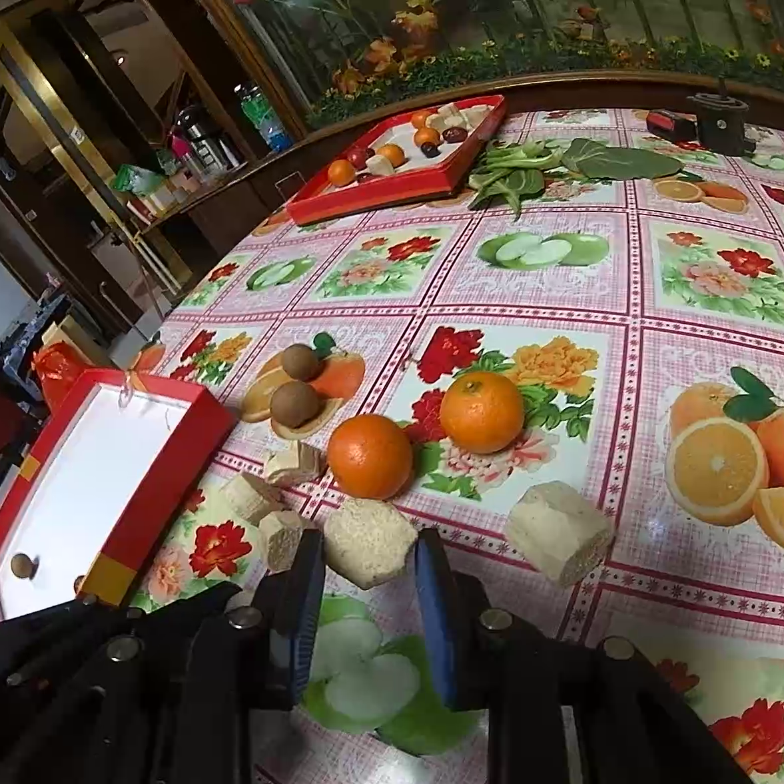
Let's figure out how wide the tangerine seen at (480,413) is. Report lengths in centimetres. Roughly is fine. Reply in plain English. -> The physical width of the tangerine seen at (480,413) comes out to 3 cm.
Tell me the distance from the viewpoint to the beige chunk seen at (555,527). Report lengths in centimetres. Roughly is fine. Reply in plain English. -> From the lens, the beige chunk seen at (555,527) is about 11 cm away.
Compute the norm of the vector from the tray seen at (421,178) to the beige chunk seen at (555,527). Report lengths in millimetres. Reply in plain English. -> Straight-line distance, the tray seen at (421,178) to the beige chunk seen at (555,527): 320 mm.
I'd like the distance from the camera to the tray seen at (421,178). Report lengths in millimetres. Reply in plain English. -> The depth of the tray seen at (421,178) is 305 mm.
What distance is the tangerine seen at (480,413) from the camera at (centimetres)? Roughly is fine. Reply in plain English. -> The estimated depth of the tangerine seen at (480,413) from the camera is 15 cm.
